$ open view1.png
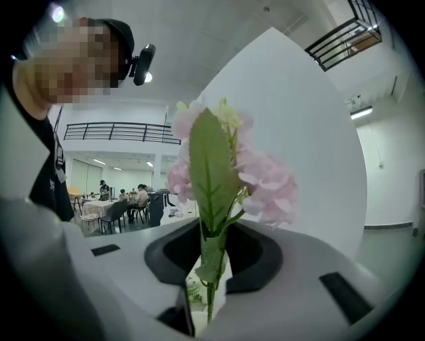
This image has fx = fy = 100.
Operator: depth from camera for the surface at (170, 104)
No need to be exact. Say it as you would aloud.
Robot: four hundred eight centimetres
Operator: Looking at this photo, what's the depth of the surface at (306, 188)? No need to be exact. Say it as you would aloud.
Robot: twenty-two centimetres
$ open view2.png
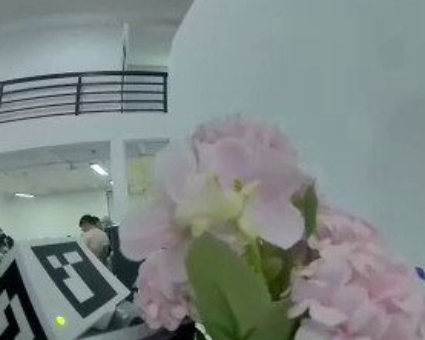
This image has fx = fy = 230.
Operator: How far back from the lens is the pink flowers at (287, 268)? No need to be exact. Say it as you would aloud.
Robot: seven centimetres
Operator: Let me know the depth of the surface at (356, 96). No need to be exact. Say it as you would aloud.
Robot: thirty-eight centimetres
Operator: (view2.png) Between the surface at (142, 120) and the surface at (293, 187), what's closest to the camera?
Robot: the surface at (293, 187)
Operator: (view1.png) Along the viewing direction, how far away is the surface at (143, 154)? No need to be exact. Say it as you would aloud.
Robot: three hundred fifty-one centimetres
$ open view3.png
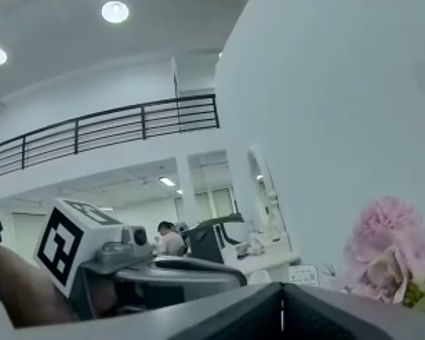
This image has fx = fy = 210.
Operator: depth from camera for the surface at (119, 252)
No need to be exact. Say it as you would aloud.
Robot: nineteen centimetres
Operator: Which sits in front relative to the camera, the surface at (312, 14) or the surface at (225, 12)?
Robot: the surface at (312, 14)
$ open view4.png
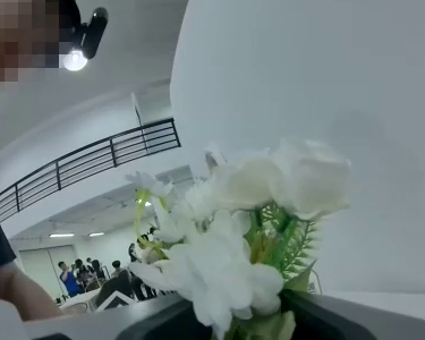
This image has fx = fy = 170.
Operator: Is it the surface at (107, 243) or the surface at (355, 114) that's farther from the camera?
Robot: the surface at (107, 243)
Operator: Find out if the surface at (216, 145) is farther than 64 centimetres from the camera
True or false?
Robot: true
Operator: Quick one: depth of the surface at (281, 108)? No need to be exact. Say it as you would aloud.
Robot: fifty-two centimetres
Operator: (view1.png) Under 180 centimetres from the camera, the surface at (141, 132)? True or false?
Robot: false
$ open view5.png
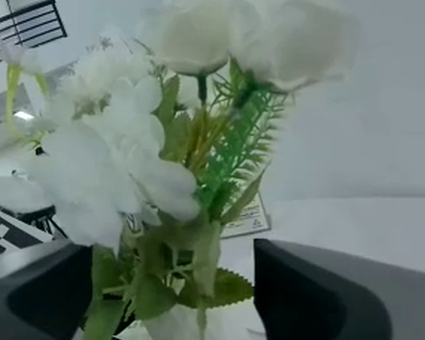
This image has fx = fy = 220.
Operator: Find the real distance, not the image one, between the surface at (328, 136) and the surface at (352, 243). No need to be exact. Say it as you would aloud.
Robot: twenty centimetres
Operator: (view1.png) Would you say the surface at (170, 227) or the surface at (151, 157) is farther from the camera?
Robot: the surface at (151, 157)
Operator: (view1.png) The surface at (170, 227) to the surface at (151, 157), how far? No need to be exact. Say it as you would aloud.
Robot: four hundred sixty-one centimetres
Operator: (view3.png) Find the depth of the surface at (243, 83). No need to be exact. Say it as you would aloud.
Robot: one hundred eighty-seven centimetres
